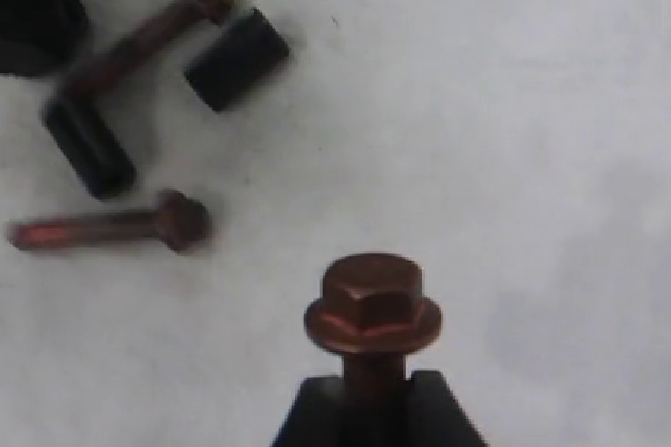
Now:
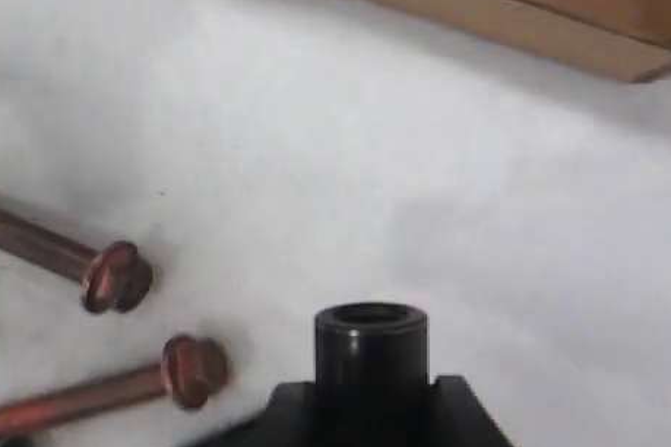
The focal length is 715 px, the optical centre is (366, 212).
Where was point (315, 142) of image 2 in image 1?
out of view
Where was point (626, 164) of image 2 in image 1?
out of view
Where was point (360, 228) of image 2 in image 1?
out of view
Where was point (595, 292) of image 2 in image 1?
out of view
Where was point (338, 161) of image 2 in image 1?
out of view
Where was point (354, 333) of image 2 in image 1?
out of view
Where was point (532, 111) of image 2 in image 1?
out of view
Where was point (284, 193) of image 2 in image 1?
out of view
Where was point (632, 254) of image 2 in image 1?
out of view
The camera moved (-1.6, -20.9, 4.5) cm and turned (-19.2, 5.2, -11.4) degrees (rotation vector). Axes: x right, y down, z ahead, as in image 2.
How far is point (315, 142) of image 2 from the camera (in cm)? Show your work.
In image 1: out of view, so can't triangulate
Depth ~ 16.3 cm
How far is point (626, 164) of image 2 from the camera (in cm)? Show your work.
In image 1: out of view, so can't triangulate
Depth ~ 15.7 cm
